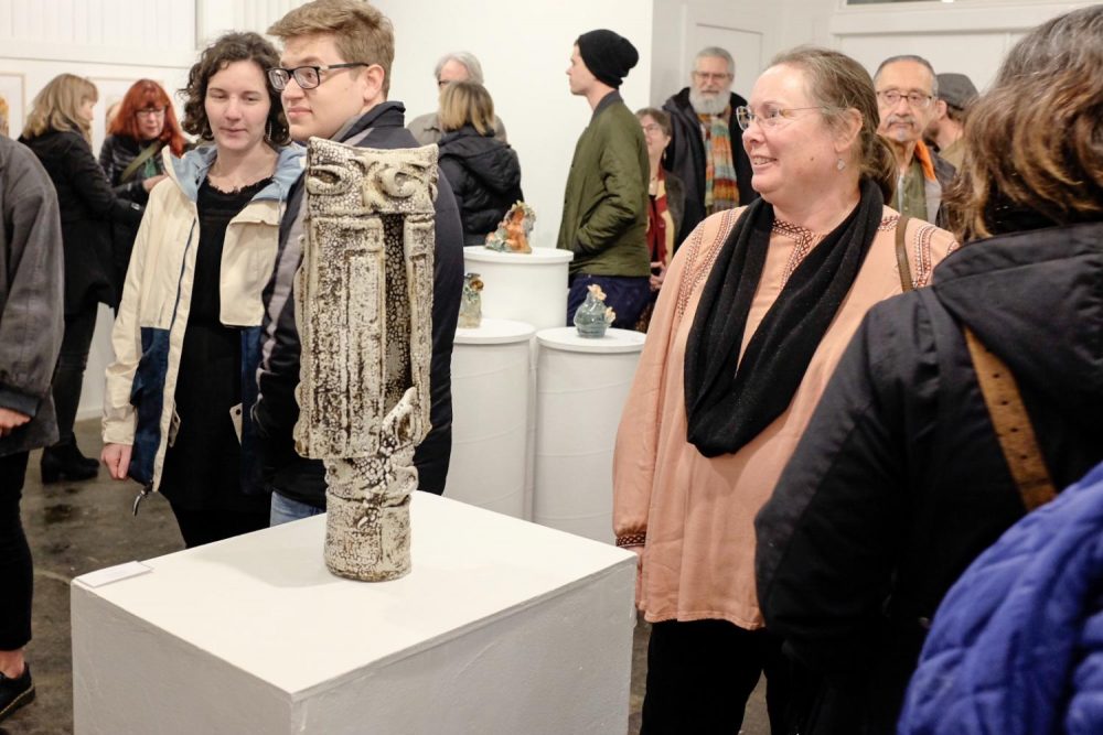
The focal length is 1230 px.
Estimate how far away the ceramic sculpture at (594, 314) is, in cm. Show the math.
Opposite edges: (594, 284), (594, 338)
Physical size ≈ 19.5 cm
Size in the image = 338 - 284 = 54 px
Distance = focal length · physical size / size in the image = 1230 · 19.5 / 54 = 444.2 cm
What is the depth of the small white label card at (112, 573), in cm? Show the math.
Opposite edges: (75, 582), (144, 562)
Physical size ≈ 11.3 cm
Size in the image = √((144 - 75)² + (582 - 562)²) = 72 px
Distance = focal length · physical size / size in the image = 1230 · 11.3 / 72 = 193.0 cm
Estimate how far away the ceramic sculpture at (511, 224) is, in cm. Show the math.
Opposite edges: (519, 201), (518, 253)
Physical size ≈ 20.3 cm
Size in the image = √((519 - 518)² + (253 - 201)²) = 52 px
Distance = focal length · physical size / size in the image = 1230 · 20.3 / 52 = 480.2 cm
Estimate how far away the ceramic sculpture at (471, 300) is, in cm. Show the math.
Opposite edges: (474, 273), (469, 328)
Physical size ≈ 19.3 cm
Size in the image = √((474 - 469)² + (328 - 273)²) = 55 px
Distance = focal length · physical size / size in the image = 1230 · 19.3 / 55 = 431.6 cm
